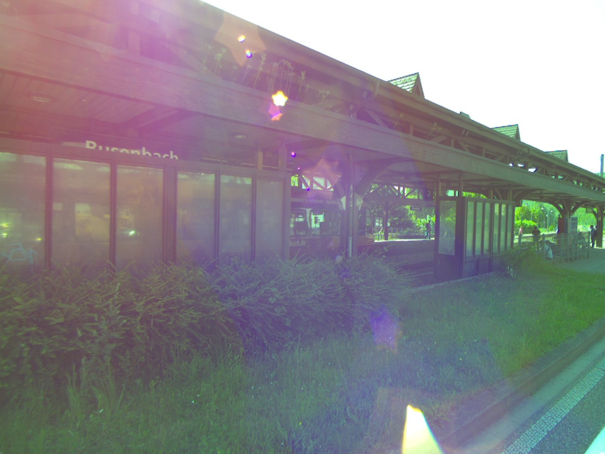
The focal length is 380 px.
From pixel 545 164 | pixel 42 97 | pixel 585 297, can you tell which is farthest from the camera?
pixel 545 164

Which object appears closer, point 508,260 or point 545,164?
point 508,260

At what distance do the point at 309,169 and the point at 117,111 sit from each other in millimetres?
5646

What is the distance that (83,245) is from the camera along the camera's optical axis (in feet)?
40.6

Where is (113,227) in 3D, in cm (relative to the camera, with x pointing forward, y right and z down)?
(443, -211, 0)

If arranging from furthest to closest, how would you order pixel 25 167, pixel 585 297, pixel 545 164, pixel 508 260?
pixel 545 164, pixel 508 260, pixel 585 297, pixel 25 167

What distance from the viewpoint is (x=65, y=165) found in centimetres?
414

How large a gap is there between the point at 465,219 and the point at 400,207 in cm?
3237

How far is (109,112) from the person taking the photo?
5055mm

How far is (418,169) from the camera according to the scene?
1007 centimetres

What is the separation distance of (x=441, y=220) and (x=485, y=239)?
1.54 meters

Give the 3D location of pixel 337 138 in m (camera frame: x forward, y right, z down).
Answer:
(5.94, 0.56, -1.34)

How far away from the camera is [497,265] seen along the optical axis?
1136cm

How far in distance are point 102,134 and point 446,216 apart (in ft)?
28.3

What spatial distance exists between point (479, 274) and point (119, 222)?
934 centimetres

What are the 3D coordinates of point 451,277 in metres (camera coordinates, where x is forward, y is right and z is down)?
(10.46, 4.16, 1.35)

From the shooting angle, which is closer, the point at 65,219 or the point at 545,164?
the point at 65,219

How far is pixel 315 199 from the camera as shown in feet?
61.7

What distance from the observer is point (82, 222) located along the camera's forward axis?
424cm

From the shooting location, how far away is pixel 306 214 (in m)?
18.5

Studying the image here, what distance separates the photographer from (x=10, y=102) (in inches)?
185

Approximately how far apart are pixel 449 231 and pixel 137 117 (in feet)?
27.6

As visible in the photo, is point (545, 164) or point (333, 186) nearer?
point (333, 186)
